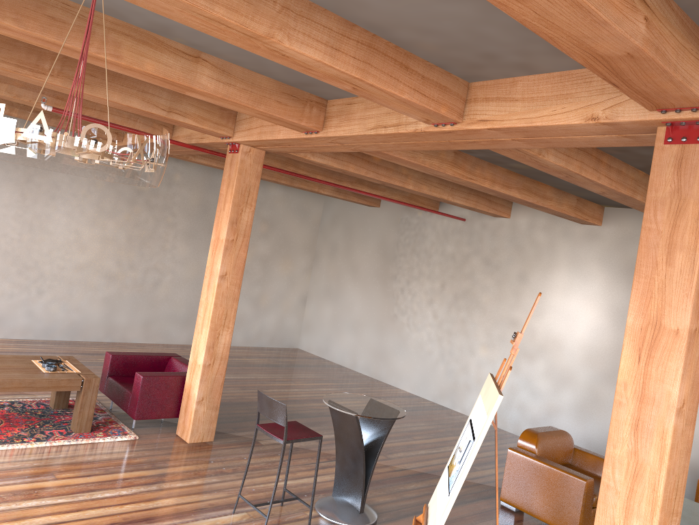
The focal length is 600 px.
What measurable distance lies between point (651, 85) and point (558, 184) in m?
4.61

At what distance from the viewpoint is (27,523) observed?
4.09 metres

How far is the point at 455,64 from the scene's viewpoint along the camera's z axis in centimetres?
361

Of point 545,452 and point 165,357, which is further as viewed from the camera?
point 165,357

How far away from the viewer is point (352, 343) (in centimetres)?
1158

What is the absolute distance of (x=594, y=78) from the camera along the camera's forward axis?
326 centimetres

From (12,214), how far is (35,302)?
1405 millimetres

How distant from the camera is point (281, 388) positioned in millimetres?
9054

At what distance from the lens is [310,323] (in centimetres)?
1260

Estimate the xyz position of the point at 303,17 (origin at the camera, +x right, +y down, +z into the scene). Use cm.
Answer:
(-23, -109, 303)

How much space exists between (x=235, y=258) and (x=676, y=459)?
4423 mm

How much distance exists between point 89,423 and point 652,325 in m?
5.15

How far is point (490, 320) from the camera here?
9.35 meters

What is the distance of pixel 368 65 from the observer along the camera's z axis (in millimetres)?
3338

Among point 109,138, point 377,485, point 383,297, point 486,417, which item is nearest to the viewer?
point 109,138

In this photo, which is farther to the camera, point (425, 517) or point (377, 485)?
point (377, 485)

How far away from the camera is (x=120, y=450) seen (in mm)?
5620

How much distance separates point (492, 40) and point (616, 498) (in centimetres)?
237

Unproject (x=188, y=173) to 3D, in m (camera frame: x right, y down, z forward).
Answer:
(-2.89, -1.08, 10.83)

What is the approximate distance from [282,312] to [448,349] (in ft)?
13.0

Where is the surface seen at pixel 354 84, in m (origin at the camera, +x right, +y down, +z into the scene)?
(0.03, -0.85, 3.44)

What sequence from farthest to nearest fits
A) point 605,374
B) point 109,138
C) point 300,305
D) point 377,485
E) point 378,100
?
point 300,305
point 605,374
point 377,485
point 378,100
point 109,138

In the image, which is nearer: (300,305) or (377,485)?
(377,485)
